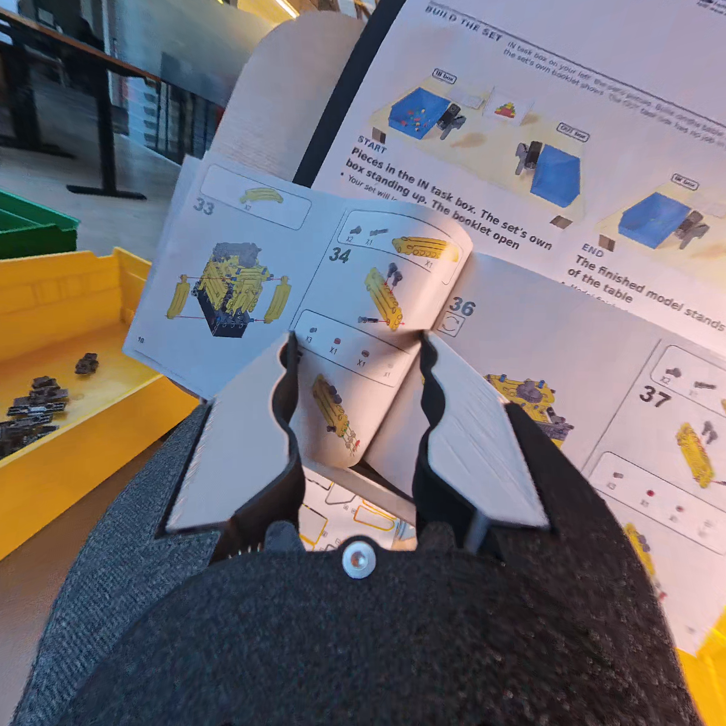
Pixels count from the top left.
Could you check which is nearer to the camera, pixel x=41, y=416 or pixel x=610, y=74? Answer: pixel x=610, y=74
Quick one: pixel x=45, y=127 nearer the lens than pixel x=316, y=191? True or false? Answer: false
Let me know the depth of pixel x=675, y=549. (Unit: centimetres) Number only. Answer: 13.4
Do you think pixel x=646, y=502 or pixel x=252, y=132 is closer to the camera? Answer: pixel x=646, y=502
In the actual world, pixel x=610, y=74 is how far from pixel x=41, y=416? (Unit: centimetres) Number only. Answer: 47.9
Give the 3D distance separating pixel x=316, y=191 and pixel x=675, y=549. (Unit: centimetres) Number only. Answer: 23.9
